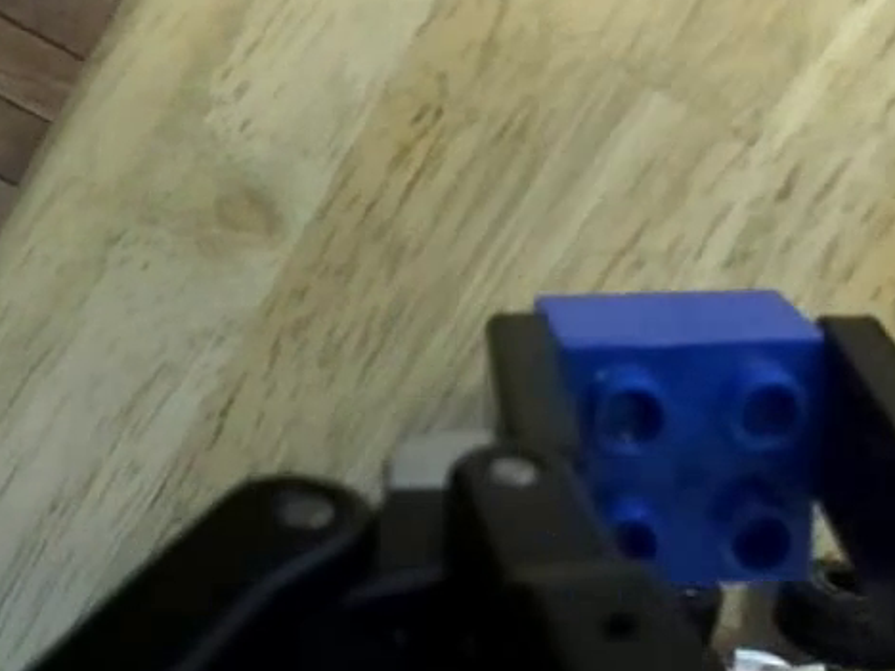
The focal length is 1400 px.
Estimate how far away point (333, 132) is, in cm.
24.4
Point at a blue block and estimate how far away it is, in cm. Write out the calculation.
Pixel: (695, 366)
Endpoints: (680, 293), (688, 583)
Size in pixels = sqrt((688 - 680)^2 + (583 - 293)^2) = 290 px
True size: about 3.4 cm
Depth = focal length * true size / size in pixels = 1400 * 3.4 / 290 = 16.4 cm
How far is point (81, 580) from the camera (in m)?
0.254
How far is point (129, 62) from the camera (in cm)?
24.0
